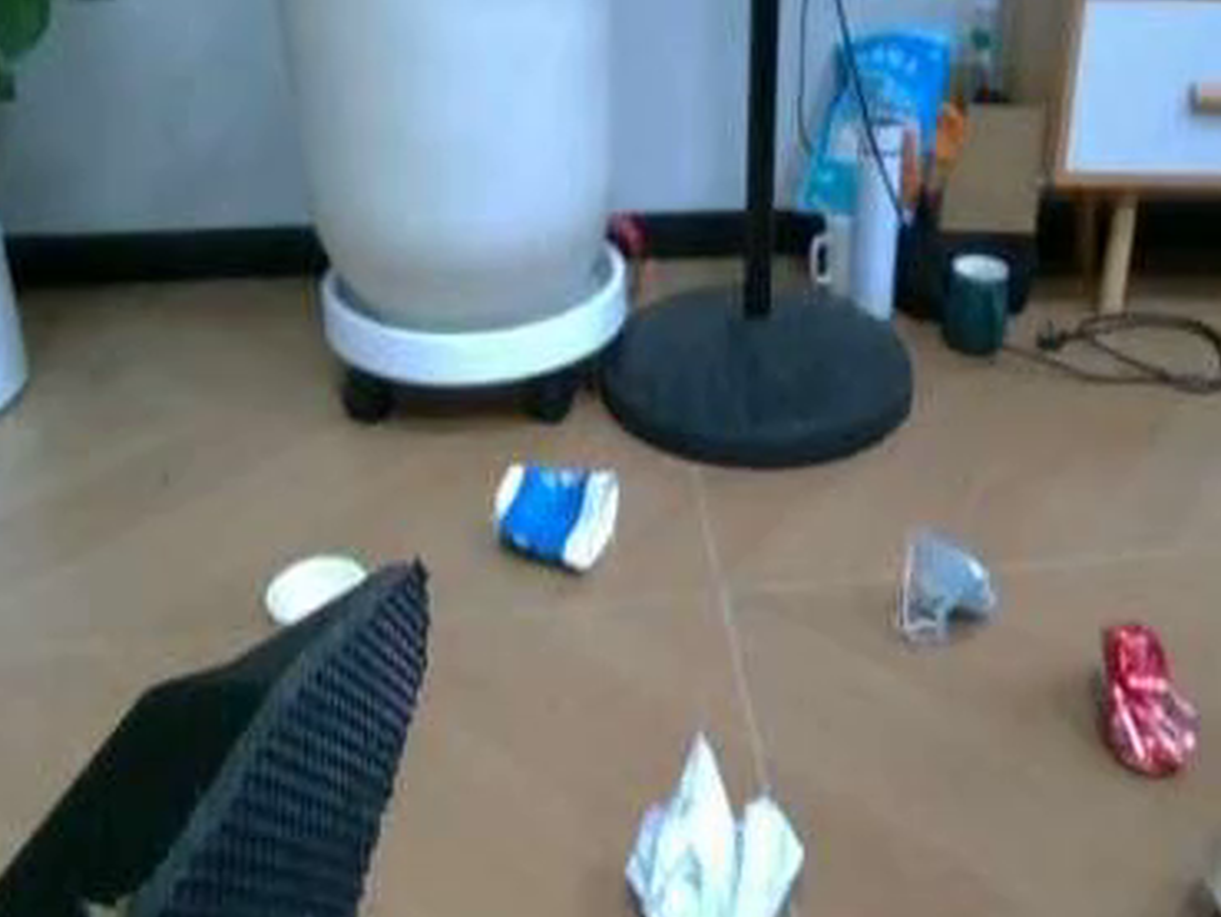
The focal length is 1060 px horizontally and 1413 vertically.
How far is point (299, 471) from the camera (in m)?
1.25
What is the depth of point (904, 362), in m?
1.42
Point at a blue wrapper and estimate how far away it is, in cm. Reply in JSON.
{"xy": [554, 514], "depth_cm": 111.3}
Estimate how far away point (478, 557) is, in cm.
112.5
